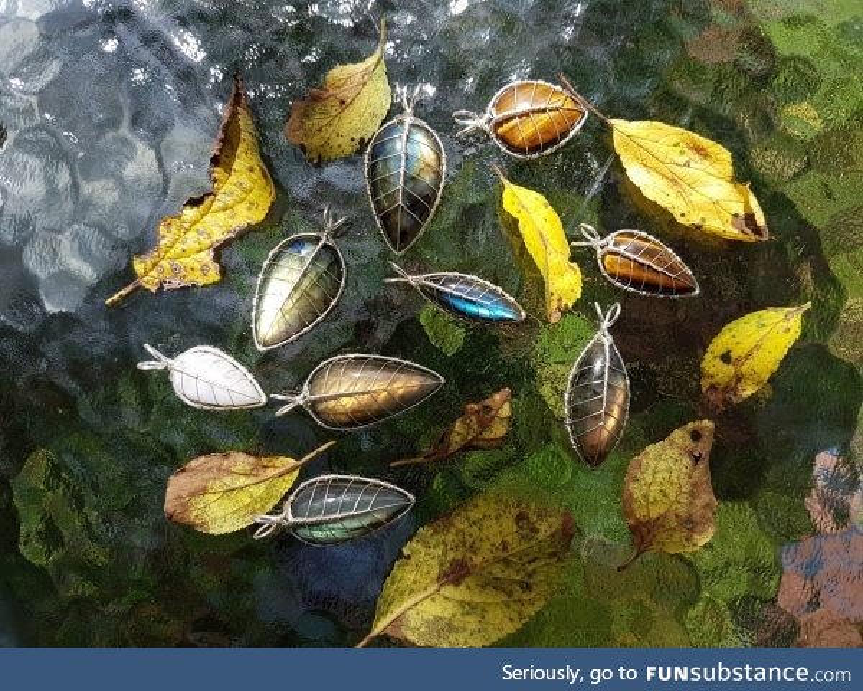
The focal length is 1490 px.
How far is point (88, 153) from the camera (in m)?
0.440
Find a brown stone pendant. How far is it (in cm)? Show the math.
Pixel: (527, 118)
Edges: (458, 123), (586, 115)
Span in pixels = √((586 - 458)² + (123 - 115)²) = 128 px
True span ≈ 3.7 cm
Distance from the camera = focal length × true span / span in pixels = 1490 × 3.7 / 128 = 43.1 cm
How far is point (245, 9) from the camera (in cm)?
43.9
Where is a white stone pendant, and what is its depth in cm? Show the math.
Pixel: (209, 379)
Edges: (144, 349), (265, 399)
Span in pixels = √((265 - 144)² + (399 - 349)²) = 131 px
True span ≈ 3.8 cm
Distance from the camera = focal length × true span / span in pixels = 1490 × 3.8 / 131 = 43.2 cm
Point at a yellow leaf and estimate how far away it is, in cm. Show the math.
Pixel: (209, 209)
Edges: (114, 304), (255, 131)
Span in pixels = √((255 - 114)² + (304 - 131)²) = 223 px
True span ≈ 6.5 cm
Distance from the camera = focal length × true span / span in pixels = 1490 × 6.5 / 223 = 43.4 cm
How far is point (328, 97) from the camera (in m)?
0.434
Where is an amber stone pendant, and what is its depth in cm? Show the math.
Pixel: (361, 390)
Edges: (271, 398), (442, 379)
Span in pixels = √((442 - 271)² + (398 - 379)²) = 172 px
True span ≈ 4.9 cm
Distance from the camera = focal length × true span / span in pixels = 1490 × 4.9 / 172 = 42.4 cm
